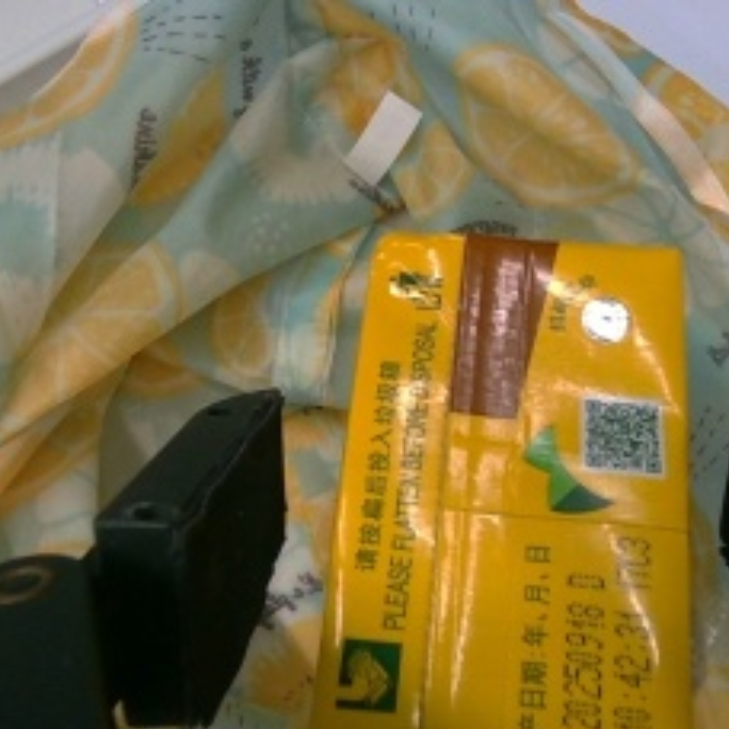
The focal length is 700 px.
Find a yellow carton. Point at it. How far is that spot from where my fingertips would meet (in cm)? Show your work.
Where the fingertips would meet: at (491, 437), depth ≈ 11.2 cm
Yellow carton: at (503, 513), depth ≈ 7.7 cm
Ahead = object depth - fingertip depth = 7.7 - 11.2 = -3.5 cm
Right of the fingertips ≈ -0.2 cm
Down from the fingertips ≈ 0.6 cm
Straight-line distance = sqrt(ahead^2 + right^2 + down^2) = sqrt((-3.5)^2 + (-0.2)^2 + 0.6^2) = 3.6 cm
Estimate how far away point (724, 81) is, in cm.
23.1
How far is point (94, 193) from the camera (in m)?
0.133
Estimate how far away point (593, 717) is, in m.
0.070
